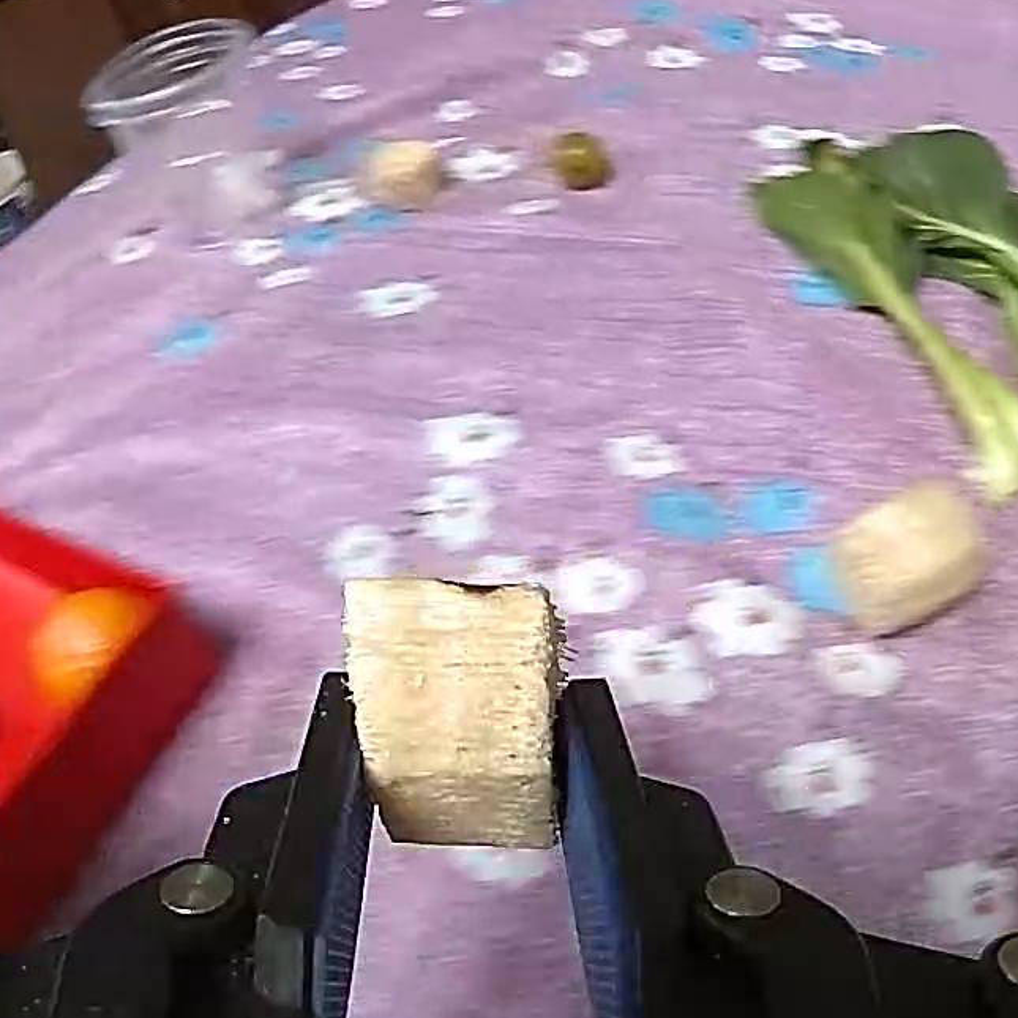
Q1. Going from the tray @ 90,722 to the pale beige cut chunk @ 456,714, what are the camera-frame left/right, up/down and forward/back distances? Report lengths in cm. Positive means left and down and forward. Format: JSON
A1. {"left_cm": -8.4, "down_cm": -3.3, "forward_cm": -10.2}

Q2. The pale beige cut chunk is the goal; which way does the small green fruit @ 580,157 move relative to the camera: farther or closer? Format: JSON
A2. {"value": "closer"}

Q3. Seen from the wrist camera, is moving the small green fruit @ 580,157 toward the tray @ 90,722 a move to the right or to the left? Format: JSON
A3. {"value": "left"}

Q4. For grasp planning: is the width of the pale beige cut chunk less than 1 cm? Format: JSON
A4. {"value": false}

Q5. The small green fruit @ 580,157 is the goal: which vertical direction on screen gets the tray @ 90,722 there? Format: JSON
A5. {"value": "up"}

